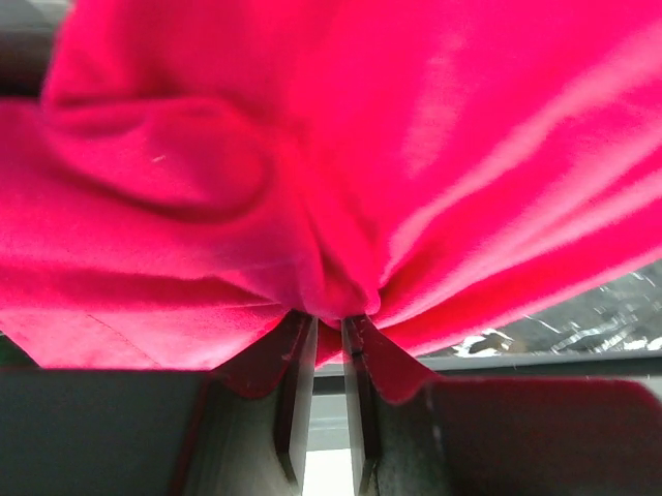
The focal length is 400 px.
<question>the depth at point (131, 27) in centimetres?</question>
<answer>8.2 cm.</answer>
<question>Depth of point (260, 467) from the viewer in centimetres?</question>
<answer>6.3 cm.</answer>
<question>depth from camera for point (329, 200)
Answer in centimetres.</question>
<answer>11.8 cm.</answer>
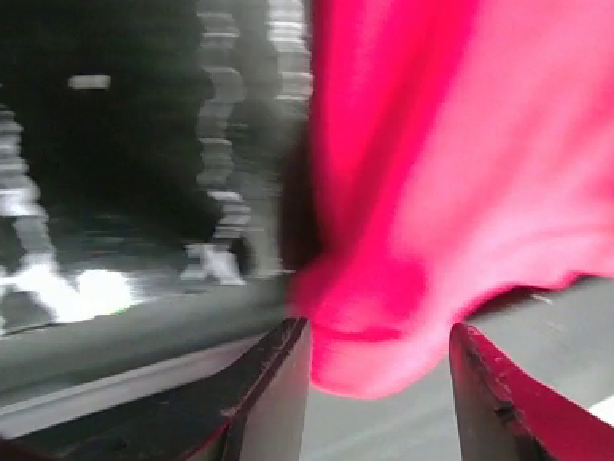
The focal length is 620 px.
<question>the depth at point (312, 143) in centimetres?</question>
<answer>13.7 cm.</answer>
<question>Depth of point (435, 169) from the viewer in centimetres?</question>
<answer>14.2 cm.</answer>
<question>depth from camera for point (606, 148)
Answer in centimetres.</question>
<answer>17.7 cm.</answer>
